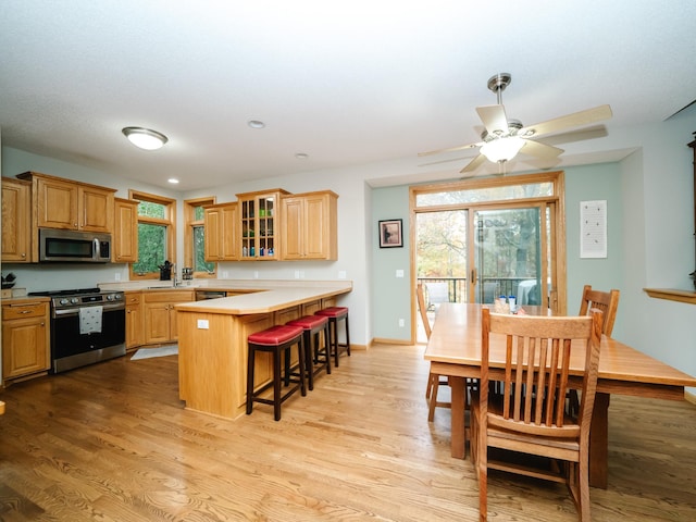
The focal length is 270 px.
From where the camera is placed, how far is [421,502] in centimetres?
144

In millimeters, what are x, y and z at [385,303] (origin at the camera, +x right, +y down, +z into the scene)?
(595, 681, 4348)

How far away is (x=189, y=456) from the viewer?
1.81m

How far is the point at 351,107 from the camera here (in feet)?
8.35

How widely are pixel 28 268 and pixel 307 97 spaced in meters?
4.15

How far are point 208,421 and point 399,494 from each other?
5.22ft

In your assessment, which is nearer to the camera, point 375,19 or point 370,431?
point 375,19

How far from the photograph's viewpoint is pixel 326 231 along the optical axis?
400cm

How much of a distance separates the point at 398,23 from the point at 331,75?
0.63 metres

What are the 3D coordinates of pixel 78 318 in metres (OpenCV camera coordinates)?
(-3.34, 0.71, 3.40)

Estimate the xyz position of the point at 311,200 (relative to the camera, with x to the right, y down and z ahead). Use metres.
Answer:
(-0.54, -0.90, 4.09)

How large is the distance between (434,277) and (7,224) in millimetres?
5426

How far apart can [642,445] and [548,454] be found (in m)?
1.33

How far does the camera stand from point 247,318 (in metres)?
2.36

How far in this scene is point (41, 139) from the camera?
3.12 meters

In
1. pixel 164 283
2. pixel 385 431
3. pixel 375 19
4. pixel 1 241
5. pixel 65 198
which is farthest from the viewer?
pixel 164 283

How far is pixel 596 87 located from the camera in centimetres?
227

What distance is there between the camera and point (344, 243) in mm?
4266

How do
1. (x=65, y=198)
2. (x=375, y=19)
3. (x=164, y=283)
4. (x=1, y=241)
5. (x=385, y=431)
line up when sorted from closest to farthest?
(x=375, y=19) < (x=385, y=431) < (x=1, y=241) < (x=65, y=198) < (x=164, y=283)

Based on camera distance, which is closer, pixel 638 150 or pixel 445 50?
pixel 445 50

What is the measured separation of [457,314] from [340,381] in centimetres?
143

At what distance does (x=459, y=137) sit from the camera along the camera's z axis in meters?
3.19

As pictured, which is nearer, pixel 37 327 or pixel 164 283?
pixel 37 327
